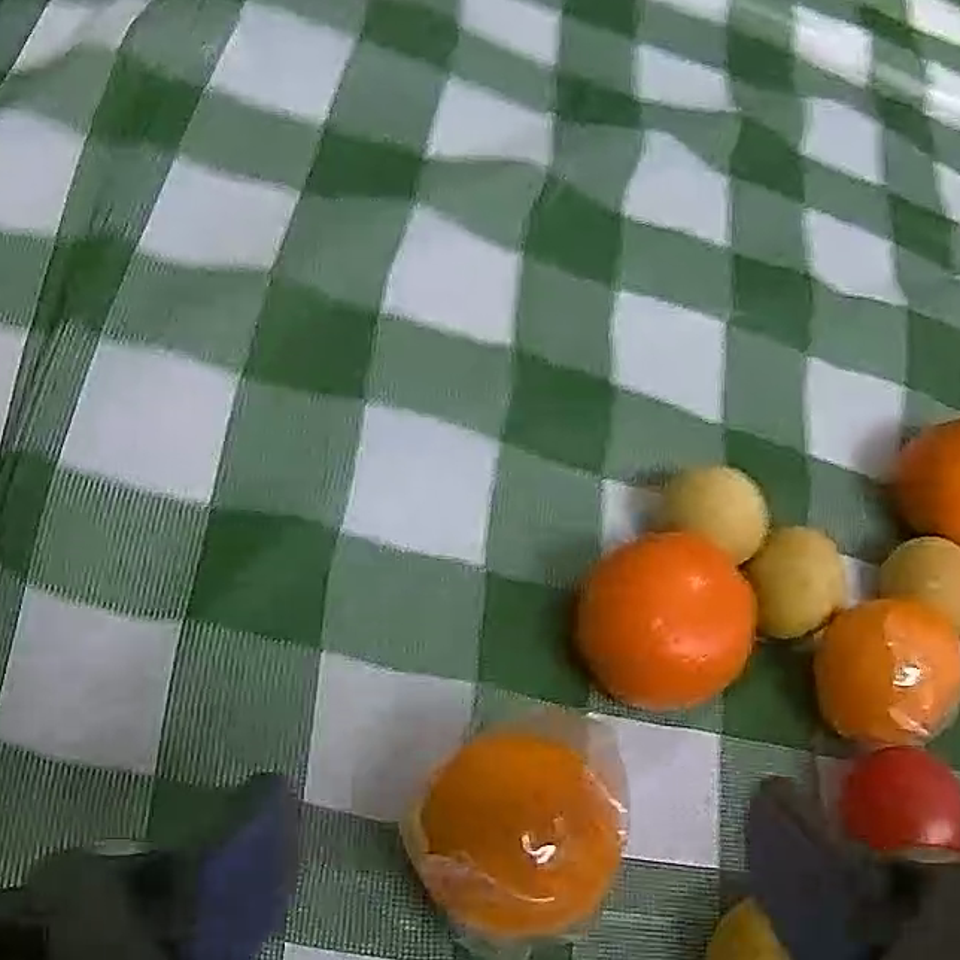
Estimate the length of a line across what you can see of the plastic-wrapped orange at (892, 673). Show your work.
Actual size ≈ 3.4 cm
Edge pixels: (892, 600), (892, 744)
Apparent size = 744 - 600 = 144 px
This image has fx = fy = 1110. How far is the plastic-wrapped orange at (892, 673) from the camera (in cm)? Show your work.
Distance from the camera = focal length · actual size / apparent size = 1110 · 3.4 / 144 = 26.2 cm
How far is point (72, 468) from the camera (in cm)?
21.5
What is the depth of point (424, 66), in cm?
30.0
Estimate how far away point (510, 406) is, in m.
0.26
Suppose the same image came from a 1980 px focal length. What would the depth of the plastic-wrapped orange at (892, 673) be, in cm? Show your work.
Distance from the camera = focal length · actual size / apparent size = 1980 · 3.4 / 144 = 46.8 cm
